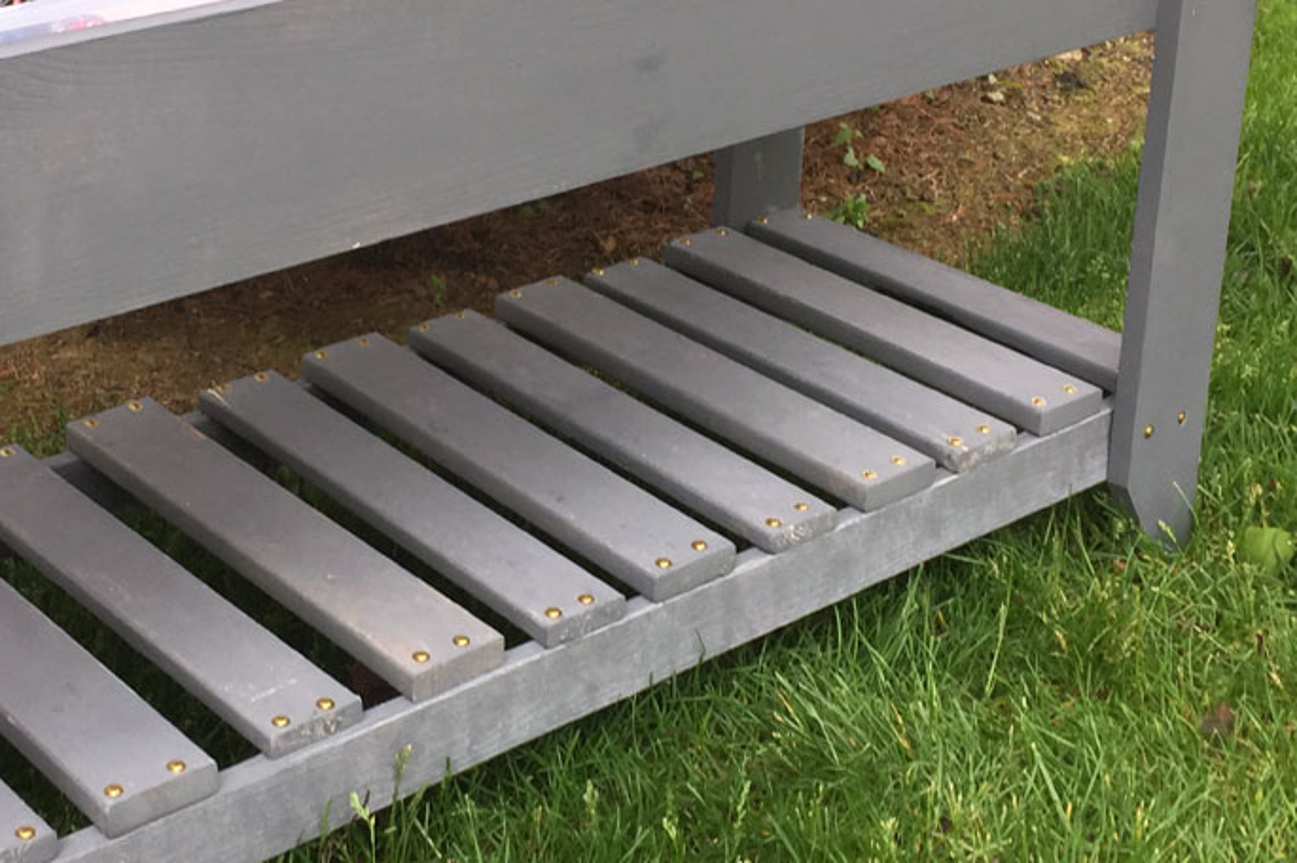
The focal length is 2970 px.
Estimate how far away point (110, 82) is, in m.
1.941
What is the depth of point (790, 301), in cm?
295.9
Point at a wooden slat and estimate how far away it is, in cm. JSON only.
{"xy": [290, 549], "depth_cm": 247.1}
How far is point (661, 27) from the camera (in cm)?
218.5
